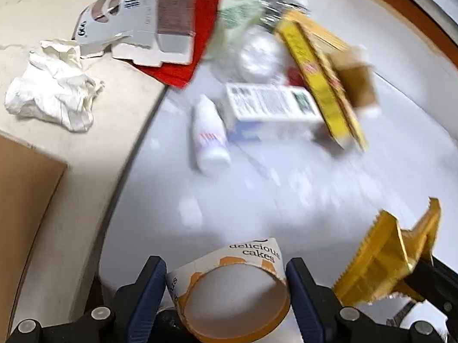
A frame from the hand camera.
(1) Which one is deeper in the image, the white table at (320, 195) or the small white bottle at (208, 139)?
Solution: The white table.
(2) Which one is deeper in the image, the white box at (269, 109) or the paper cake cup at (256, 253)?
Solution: The white box.
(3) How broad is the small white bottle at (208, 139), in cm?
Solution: 2.4 cm.
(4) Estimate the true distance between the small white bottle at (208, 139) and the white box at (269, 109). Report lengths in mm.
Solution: 55 mm.
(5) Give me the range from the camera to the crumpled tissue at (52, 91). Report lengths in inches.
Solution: 5.8 in.
